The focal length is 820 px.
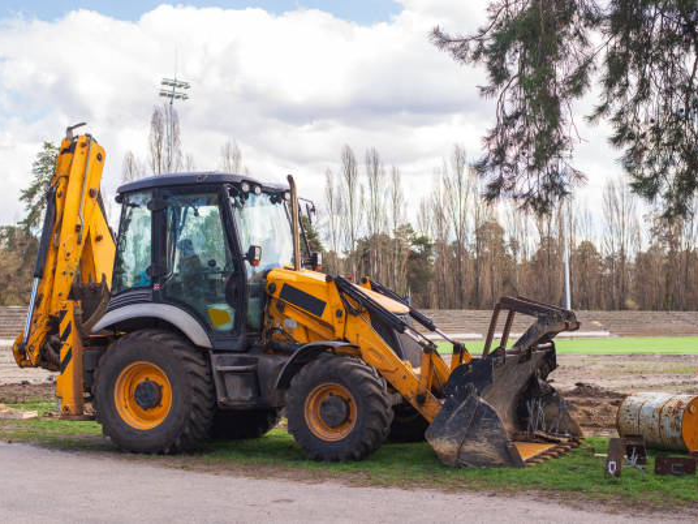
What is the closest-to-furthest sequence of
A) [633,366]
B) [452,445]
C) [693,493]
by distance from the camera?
[693,493]
[452,445]
[633,366]

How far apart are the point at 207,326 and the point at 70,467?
1.90 m

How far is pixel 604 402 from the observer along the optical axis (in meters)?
12.9

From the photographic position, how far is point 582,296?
214 feet

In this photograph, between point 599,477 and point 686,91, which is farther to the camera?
point 686,91

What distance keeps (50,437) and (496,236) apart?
175ft

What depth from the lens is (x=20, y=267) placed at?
56294 millimetres

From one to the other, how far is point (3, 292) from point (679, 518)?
180ft

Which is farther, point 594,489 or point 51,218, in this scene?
point 51,218

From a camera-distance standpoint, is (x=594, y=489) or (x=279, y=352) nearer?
(x=594, y=489)

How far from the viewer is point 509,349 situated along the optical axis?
8071 mm

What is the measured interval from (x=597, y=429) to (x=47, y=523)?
7002mm

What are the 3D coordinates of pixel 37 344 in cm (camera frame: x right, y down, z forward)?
(-364, 97, 966)

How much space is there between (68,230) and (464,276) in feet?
178

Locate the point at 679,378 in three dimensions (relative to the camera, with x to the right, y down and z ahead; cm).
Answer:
(744, 263, 1856)

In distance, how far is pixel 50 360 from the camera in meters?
9.63

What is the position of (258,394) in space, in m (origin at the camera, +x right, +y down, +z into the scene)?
(-0.92, 1.35, 8.43)

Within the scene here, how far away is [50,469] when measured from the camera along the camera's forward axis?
7.77 meters

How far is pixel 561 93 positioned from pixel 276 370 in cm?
396

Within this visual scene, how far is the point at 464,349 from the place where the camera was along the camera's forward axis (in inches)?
318

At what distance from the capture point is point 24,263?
57013 mm

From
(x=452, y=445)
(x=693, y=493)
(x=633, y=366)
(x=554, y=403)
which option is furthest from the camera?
(x=633, y=366)

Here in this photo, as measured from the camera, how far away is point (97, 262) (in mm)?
10093
